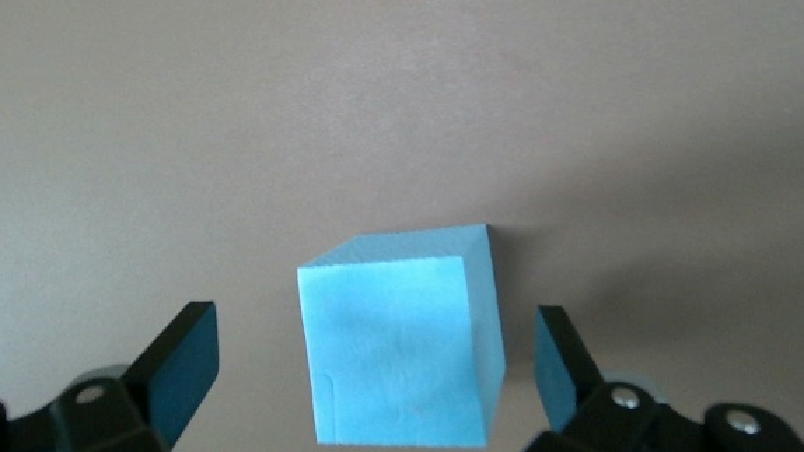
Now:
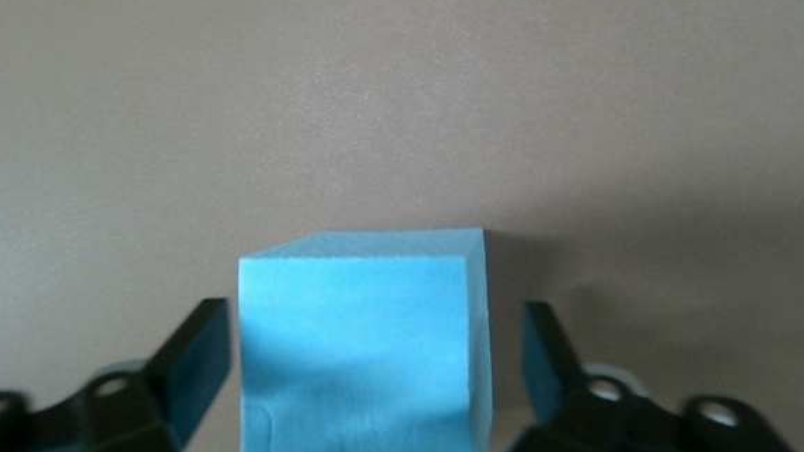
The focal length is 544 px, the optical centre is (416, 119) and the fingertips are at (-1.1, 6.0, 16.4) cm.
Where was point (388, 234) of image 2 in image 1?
[410, 234]
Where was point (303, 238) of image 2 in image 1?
[342, 243]
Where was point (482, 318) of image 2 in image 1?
[488, 299]
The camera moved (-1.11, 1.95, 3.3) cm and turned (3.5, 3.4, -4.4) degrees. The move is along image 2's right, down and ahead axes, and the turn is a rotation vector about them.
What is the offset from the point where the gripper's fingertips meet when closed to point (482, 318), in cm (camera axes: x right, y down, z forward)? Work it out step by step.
In image 1: (488, 299)
Lens distortion: small
Corrected for the turn = (488, 299) rotated by (-3.5, -3.4, 4.4) degrees = (441, 339)
Disparity in x = 441 − 482 = -41 px
Pixels from centre = 441 − 416 = 25 px
Depth = (focal length × move right − pixels from centre × move ahead) / disparity = (544 × (-1.11) − 25 × 3.3) / (-41) = (-603.84 − 82.5) / (-41) = -686.34 / (-41) = 16.7 cm
Right of the camera = (x − centre x) × depth / focal length = (482 − 416) × 16.7 / 544 = 2.0 cm
Down from the camera = (y − centre y) × depth / focal length = (318 − 119) × 16.7 / 544 = 6.1 cm
From the fingertips = (right, down, depth) − fingertips = (2.0, 6.1, 16.7) − (-1.1, 6.0, 16.4) = (3.1, 0.1, 0.3) cm
Would closing now pinch that exact spot? maybe
